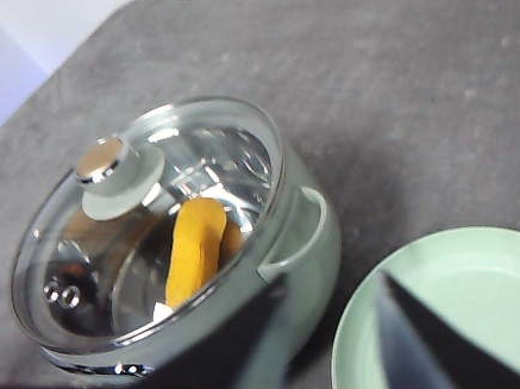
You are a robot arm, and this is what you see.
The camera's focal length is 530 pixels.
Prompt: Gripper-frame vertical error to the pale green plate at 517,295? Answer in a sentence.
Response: The gripper should go 0.152m down.

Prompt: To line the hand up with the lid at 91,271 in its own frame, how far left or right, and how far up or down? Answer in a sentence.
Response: Go 0.209m left and 0.168m down.

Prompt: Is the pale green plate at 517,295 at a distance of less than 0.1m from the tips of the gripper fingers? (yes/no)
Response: no

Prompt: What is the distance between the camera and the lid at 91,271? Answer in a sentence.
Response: I'd say 0.464m.

